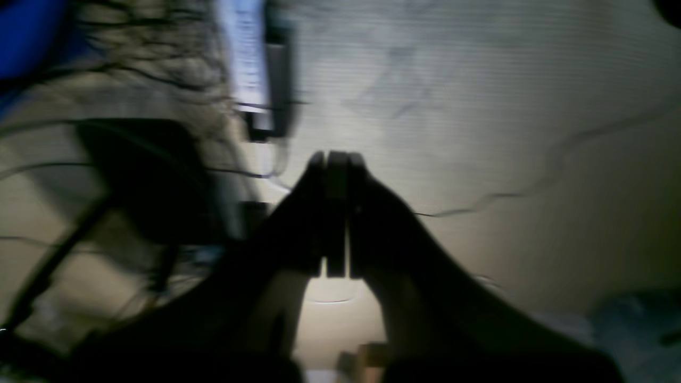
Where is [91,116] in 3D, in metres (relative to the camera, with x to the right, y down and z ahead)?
(-0.589, -0.179, 0.683)

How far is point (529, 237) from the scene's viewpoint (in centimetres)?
97.7

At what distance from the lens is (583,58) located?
0.63 m

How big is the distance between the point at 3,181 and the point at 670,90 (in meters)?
1.73

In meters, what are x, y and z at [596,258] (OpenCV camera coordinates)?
(0.926, 0.242, 1.045)

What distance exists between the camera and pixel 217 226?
2.906ft

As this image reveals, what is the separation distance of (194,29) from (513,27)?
2.119 ft

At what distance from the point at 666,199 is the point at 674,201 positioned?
0.088ft

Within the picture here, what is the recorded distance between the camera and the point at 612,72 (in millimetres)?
652

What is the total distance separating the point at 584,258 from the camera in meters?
1.04

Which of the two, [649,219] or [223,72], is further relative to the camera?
[649,219]

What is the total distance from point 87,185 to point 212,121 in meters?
0.43

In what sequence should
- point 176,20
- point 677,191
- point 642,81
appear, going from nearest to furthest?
point 176,20, point 642,81, point 677,191

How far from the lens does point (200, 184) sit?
31.38 inches

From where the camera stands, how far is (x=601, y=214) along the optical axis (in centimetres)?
91.8

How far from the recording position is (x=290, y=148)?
30.32 inches

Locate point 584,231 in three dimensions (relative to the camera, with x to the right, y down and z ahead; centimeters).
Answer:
(81.1, 13.0, 96.1)

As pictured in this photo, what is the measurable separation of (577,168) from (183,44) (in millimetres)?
1040

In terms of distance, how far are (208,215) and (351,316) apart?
72.8 cm

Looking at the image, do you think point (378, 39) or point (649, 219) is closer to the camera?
point (378, 39)

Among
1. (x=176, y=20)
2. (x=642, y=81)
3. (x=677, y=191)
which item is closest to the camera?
(x=176, y=20)

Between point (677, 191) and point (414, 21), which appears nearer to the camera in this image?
point (414, 21)

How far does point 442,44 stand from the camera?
619mm
